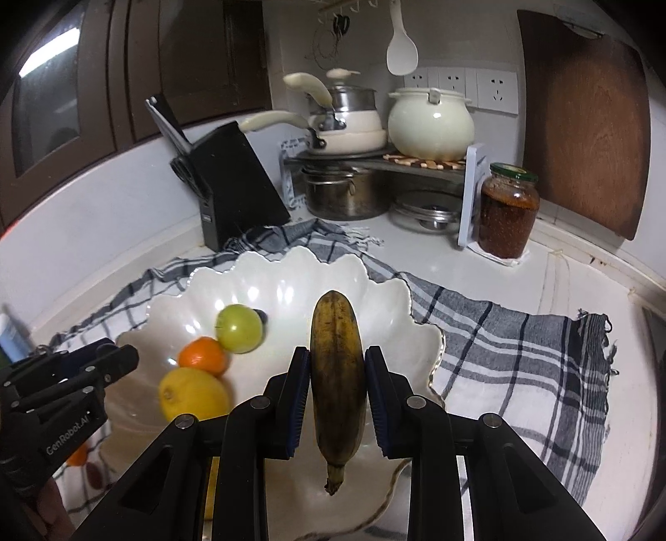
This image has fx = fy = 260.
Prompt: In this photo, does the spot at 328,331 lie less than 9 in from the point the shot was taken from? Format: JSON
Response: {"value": true}

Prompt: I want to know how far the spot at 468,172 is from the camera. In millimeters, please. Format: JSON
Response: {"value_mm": 296}

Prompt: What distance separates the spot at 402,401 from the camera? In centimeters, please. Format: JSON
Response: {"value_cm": 8.0}

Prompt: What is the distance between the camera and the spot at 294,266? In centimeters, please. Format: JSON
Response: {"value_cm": 27.6}

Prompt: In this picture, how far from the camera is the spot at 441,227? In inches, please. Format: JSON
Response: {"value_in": 17.8}

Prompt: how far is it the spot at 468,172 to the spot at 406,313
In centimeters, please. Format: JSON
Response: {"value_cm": 23.8}

